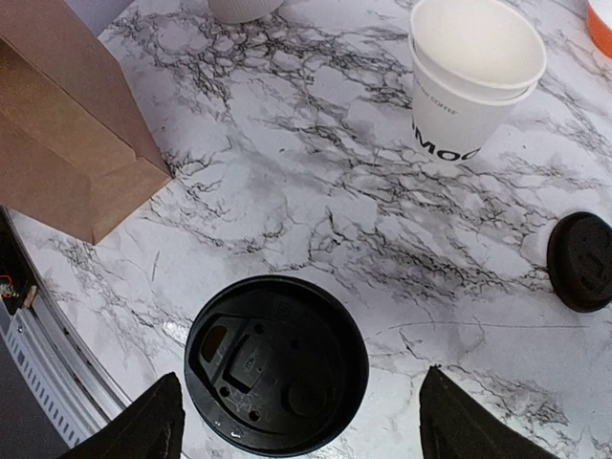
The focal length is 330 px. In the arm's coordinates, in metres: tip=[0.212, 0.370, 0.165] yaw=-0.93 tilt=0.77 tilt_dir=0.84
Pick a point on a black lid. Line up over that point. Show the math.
Black lid: at (277, 367)
Spot straight below the gripper: (316, 377)
Error right in the picture ~ -0.017 m
Error up in the picture ~ 0.004 m
Picture right, in the arm's axes = (cos(yaw), sin(yaw)) = (cos(-0.93), sin(-0.93)) = (0.598, -0.802)
Picture up, in the arm's axes = (-sin(yaw), cos(yaw)) = (0.802, 0.598)
Move = error right * picture right + error up * picture up = -0.017 * (0.598, -0.802) + 0.004 * (0.802, 0.598) = (-0.007, 0.016) m
Target = tip + move = (0.212, 0.370) + (-0.007, 0.016) = (0.205, 0.386) m
Length of the move = sqrt((-0.007)**2 + 0.016**2) = 0.017 m
Lined up before moving (within 0.02 m)? 0.017 < 0.02, so yes
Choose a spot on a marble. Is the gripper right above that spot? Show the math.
Marble: at (277, 115)
Spot straight below the gripper: (316, 377)
Error right in the picture ~ -0.049 m
Error up in the picture ~ 0.216 m
Picture right, in the arm's axes = (cos(yaw), sin(yaw)) = (cos(-0.93), sin(-0.93)) = (0.598, -0.802)
Picture up, in the arm's axes = (-sin(yaw), cos(yaw)) = (0.802, 0.598)
Move = error right * picture right + error up * picture up = -0.049 * (0.598, -0.802) + 0.216 * (0.802, 0.598) = (0.144, 0.168) m
Target = tip + move = (0.212, 0.370) + (0.144, 0.168) = (0.356, 0.538) m
Length of the move = sqrt(0.144**2 + 0.168**2) = 0.221 m
Lined up (within 0.02 m)? 0.221 >= 0.02, so no
